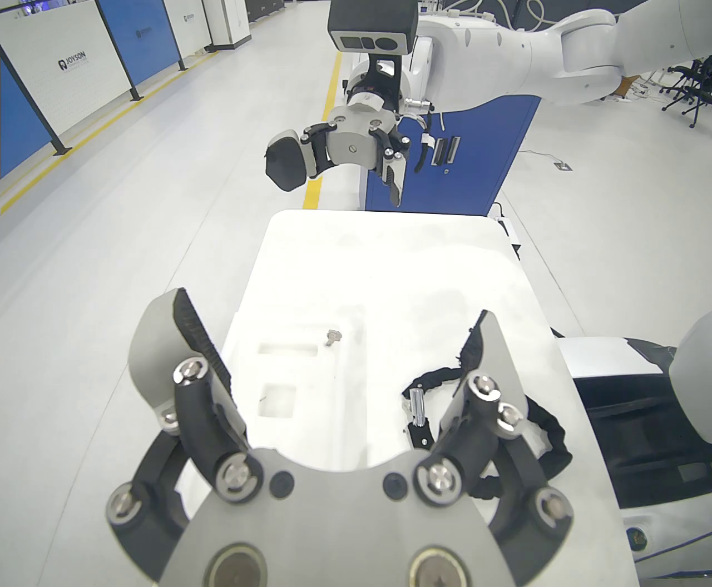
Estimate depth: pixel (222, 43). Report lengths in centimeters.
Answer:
about 446.8 cm
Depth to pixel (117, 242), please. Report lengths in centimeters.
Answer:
about 155.3 cm
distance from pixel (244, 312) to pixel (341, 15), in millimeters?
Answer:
about 446 mm
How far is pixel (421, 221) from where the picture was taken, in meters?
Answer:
about 0.690 m
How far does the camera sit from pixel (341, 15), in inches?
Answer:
about 7.5 in
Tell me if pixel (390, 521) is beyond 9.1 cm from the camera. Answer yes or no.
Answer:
no
